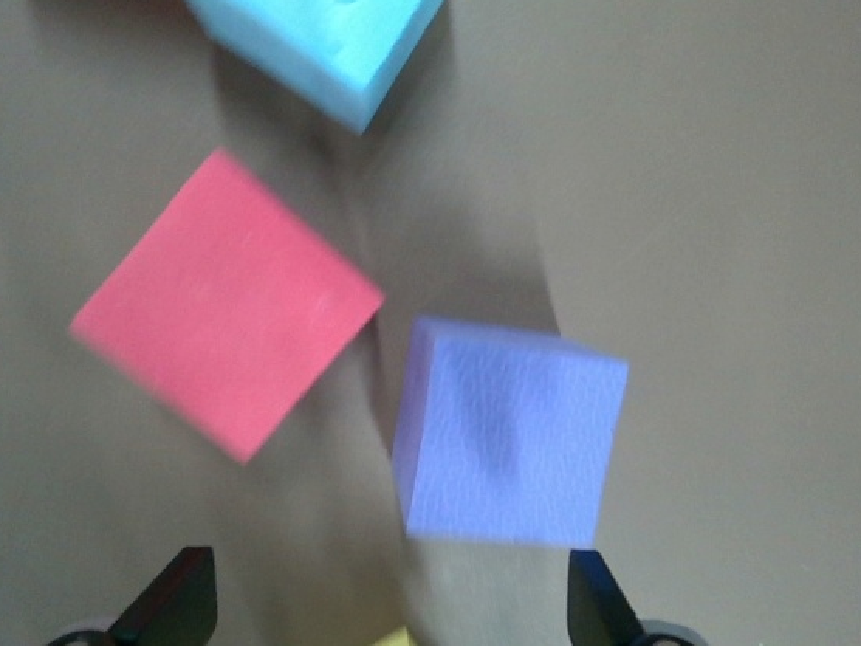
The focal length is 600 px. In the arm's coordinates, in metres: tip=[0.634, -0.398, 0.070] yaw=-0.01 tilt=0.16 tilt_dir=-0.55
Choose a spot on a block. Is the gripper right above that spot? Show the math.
Block: pixel (229, 307)
Going straight down, the gripper lands at: (376, 480)
Error right in the image ≈ -0.040 m
Error up in the image ≈ 0.076 m
Image right, in the arm's axes = (cos(yaw), sin(yaw)) = (cos(-0.01), sin(-0.01)) = (1.000, -0.010)
Image up, in the arm's axes = (-sin(yaw), cos(yaw)) = (0.010, 1.000)
Move = error right × image right + error up × image up = -0.040 × (1.000, -0.010) + 0.076 × (0.010, 1.000) = (-0.039, 0.076) m
Target = tip + move = (0.634, -0.398) + (-0.039, 0.076) = (0.595, -0.322) m
Length of the move = √((-0.039)² + 0.076²) = 0.085 m
Lined up (within 0.02 m)? 0.085 ≥ 0.02, so no
